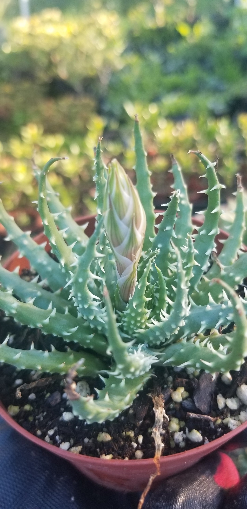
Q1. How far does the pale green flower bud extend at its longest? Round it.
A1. Approximately 0.05m.

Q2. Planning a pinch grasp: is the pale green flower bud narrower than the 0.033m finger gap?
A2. Yes

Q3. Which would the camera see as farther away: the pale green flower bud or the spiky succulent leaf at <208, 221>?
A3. The more distant is the spiky succulent leaf.

